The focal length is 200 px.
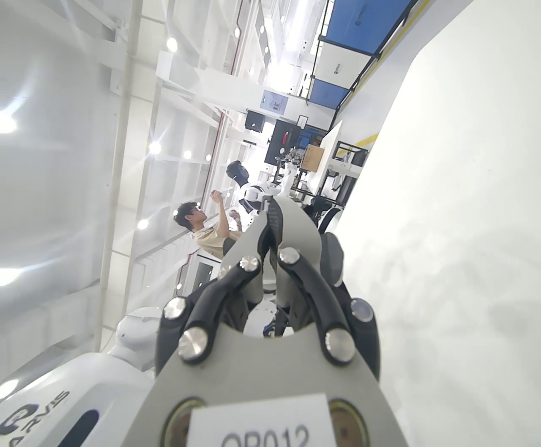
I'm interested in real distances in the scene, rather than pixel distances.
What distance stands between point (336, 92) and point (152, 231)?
5077mm

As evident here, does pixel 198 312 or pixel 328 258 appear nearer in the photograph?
pixel 198 312

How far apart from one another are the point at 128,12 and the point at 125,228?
10.467ft

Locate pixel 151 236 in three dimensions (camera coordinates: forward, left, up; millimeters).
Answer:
(4159, 2718, -543)

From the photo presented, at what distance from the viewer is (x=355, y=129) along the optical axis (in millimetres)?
3119

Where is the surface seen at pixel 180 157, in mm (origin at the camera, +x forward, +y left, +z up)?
(4333, 2142, 1264)

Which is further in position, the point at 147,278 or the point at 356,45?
the point at 147,278

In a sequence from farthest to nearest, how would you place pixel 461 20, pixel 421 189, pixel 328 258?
1. pixel 461 20
2. pixel 421 189
3. pixel 328 258

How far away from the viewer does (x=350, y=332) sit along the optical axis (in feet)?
0.221

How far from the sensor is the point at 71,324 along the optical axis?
3242mm

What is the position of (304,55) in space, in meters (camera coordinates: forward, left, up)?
(4.937, -0.793, 4.054)

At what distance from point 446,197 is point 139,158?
3786 mm

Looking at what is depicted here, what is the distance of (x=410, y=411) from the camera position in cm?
20.0

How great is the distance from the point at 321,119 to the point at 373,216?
487.9 cm

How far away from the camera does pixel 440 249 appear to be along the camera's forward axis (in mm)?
238

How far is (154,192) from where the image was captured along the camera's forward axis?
3957mm

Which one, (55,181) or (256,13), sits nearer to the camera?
(55,181)

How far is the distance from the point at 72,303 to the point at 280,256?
191.05 inches

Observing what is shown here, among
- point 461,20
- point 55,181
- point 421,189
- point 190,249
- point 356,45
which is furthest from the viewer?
point 190,249

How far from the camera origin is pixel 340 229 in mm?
611

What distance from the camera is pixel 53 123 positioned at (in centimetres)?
238.1

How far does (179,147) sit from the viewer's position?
4239mm

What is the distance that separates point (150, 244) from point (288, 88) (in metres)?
5.318
